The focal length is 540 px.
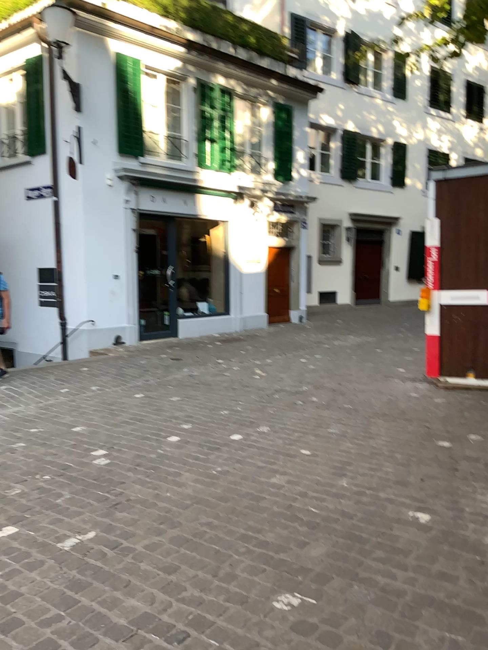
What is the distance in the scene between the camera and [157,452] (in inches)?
160

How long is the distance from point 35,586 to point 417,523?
1.84m

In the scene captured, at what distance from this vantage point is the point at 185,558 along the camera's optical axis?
2488mm

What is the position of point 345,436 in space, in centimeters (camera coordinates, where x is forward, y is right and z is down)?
(427, 81, 94)

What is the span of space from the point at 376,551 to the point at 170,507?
45.7 inches

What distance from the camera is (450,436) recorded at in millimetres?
4238

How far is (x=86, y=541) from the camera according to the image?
8.78 ft

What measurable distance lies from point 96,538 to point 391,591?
4.67ft

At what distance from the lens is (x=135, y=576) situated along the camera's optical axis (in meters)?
2.35

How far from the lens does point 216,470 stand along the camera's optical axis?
3650 mm

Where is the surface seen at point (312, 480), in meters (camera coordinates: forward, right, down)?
(3.42, 0.44, 1.02)

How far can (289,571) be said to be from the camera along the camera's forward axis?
2369 mm

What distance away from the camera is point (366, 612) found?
6.84 ft

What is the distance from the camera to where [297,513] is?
2953 mm

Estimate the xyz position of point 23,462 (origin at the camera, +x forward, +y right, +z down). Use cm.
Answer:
(393, -160, 105)
